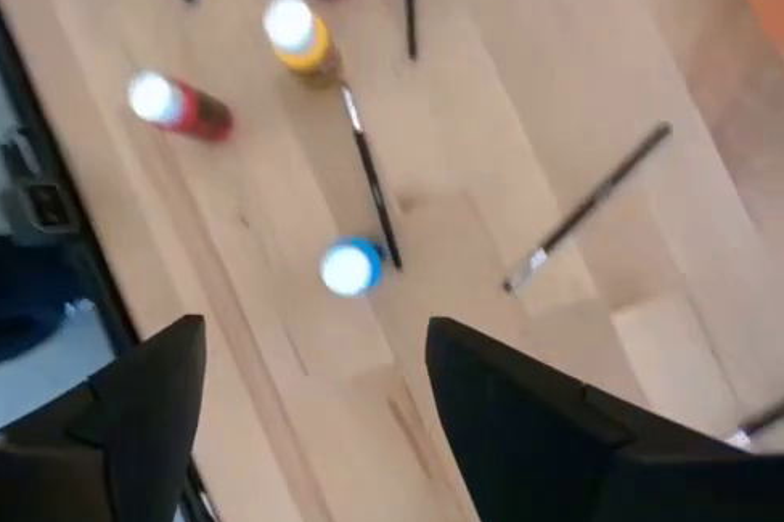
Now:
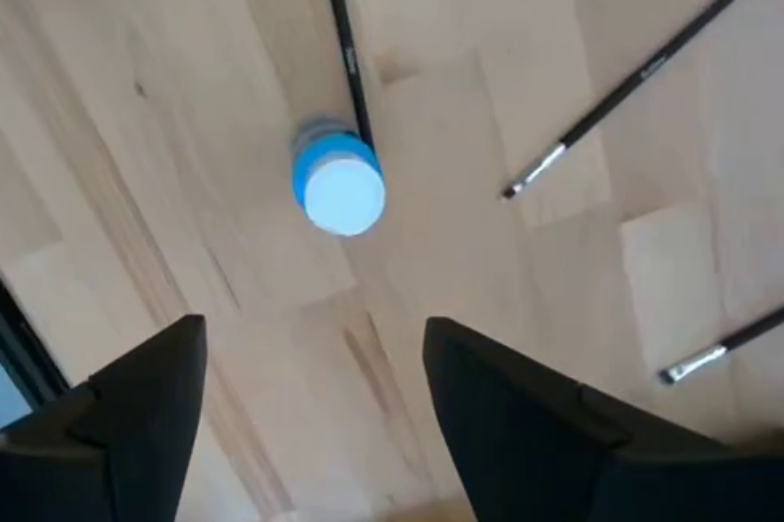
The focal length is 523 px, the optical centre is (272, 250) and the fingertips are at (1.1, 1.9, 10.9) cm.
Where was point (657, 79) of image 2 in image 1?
[610, 202]
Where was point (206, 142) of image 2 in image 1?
[284, 255]
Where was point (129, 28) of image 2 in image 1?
[237, 180]
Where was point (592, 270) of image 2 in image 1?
[593, 354]
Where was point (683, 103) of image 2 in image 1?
[639, 219]
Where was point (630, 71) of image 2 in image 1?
[587, 196]
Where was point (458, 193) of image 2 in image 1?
[468, 290]
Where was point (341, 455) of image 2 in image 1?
[392, 517]
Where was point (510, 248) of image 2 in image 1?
[517, 334]
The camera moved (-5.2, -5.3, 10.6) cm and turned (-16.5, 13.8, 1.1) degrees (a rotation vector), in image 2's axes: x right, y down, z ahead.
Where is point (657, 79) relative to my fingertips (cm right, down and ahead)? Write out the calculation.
Same point in image 1: (610, 202)
Lens distortion: small
With the camera's turn undone = (610, 202) rotated by (16.5, -13.8, -1.1) degrees = (466, 51)
Parallax in x = 466 - 657 = -191 px
Pixels from centre = 466 - 272 = 194 px
Depth = (focal length * move right - pixels from centre * move ahead) / parallax = (523 * (-5.2) - 194 * 10.6) / (-191) = (-2719.6 - 2056.4) / (-191) = -4776 / (-191) = 25.0 cm
Right of the camera ~ 18.7 cm
Down from the camera ~ -8.3 cm
Offset = (right, down, depth) - fingertips = (18.7, -8.3, 25.0) - (1.1, 1.9, 10.9) = (17.6, -10.2, 14.1) cm
Is that point where the fingertips would close? no
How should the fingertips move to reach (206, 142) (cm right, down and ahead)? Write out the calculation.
Same point in image 1: (284, 255)
Lens distortion: small
With the camera's turn undone = (284, 255) rotated by (16.5, -13.8, -1.1) degrees = (152, 99)
Parallax in x = 152 - 206 = -54 px
Pixels from centre = 152 - 272 = -120 px
Depth = (focal length * move right - pixels from centre * move ahead) / parallax = (523 * (-5.2) - (-120) * 10.6) / (-54) = (-2719.6 - (-1272)) / (-54) = -1447.6 / (-54) = 26.8 cm
Right of the camera = (x - centre x) * depth / focal length = (206 - 272) * 26.8 / 523 = -3.4 cm
Down from the camera = (y - centre y) * depth / focal length = (142 - 250) * 26.8 / 523 = -5.5 cm
Offset = (right, down, depth) - fingertips = (-3.4, -5.5, 26.8) - (1.1, 1.9, 10.9) = (-4.5, -7.4, 15.9) cm
Is that point where the fingertips would close? no
